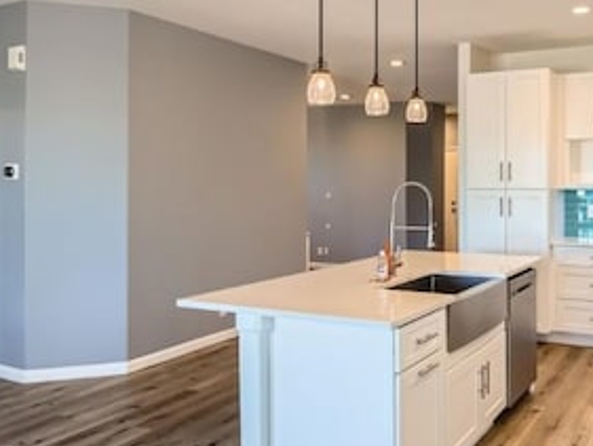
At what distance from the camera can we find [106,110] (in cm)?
503

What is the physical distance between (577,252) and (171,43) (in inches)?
144

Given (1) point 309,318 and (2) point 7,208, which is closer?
(1) point 309,318

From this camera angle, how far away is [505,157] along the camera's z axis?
213 inches

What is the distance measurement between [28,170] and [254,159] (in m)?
1.92

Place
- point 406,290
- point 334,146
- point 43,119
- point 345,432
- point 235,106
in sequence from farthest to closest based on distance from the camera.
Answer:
point 334,146, point 235,106, point 43,119, point 406,290, point 345,432

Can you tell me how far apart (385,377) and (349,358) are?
169 mm

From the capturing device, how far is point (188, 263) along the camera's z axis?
5.63 metres

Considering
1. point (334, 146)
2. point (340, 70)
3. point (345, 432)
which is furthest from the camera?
point (334, 146)

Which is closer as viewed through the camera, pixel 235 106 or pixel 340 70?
pixel 235 106

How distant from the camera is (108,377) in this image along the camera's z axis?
5.11m

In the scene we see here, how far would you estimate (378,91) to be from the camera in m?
3.49

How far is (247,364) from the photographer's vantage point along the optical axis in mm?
2880

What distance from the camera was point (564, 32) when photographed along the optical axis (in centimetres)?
509

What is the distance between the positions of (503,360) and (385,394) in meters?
1.39

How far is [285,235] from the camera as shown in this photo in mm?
6661

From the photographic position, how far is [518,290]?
381 cm

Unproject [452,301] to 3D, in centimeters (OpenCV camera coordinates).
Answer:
(70, 35, 288)

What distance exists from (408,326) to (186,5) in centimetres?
320

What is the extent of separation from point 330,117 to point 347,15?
5.68 meters

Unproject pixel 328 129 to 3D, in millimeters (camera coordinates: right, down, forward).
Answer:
(533, -1479, 10494)

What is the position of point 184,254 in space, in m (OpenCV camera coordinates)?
(-0.86, 0.24, 5.59)

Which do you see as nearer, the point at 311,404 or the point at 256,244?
the point at 311,404
